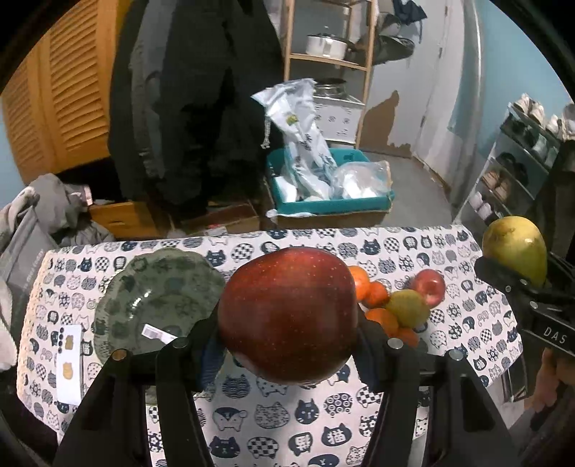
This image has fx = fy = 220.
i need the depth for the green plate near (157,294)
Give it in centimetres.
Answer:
32.9 centimetres.
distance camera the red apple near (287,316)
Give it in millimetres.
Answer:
74 millimetres.
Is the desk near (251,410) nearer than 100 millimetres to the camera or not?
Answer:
Nope.
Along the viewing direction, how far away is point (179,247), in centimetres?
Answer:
37.7 centimetres.
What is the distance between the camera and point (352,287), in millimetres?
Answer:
90 millimetres.
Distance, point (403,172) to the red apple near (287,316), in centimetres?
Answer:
177.2 centimetres.
